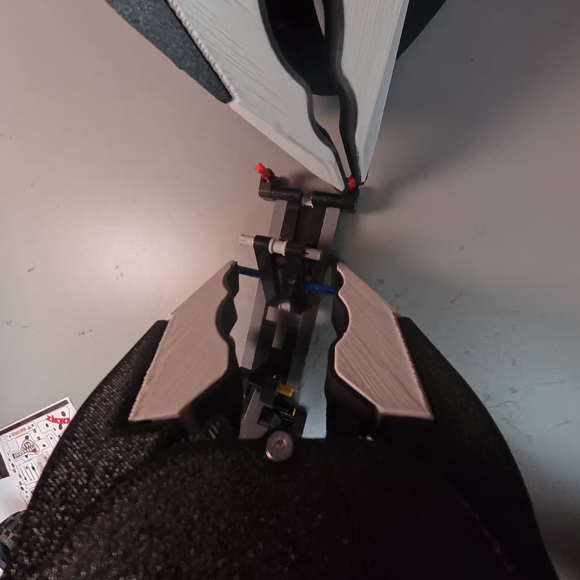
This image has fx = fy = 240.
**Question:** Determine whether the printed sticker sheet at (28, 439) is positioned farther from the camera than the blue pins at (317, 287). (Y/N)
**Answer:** Y

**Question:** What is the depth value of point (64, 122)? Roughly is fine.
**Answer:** Approx. 185 mm

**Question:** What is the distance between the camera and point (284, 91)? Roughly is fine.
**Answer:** Approx. 82 mm

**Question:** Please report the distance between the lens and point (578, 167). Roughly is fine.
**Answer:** Approx. 119 mm

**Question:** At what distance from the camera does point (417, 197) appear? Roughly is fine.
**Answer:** Approx. 137 mm

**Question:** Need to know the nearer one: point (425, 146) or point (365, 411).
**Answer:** Point (365, 411)

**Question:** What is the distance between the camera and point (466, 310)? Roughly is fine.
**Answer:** Approx. 140 mm

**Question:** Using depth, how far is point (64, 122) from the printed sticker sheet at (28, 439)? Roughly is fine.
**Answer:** Approx. 307 mm

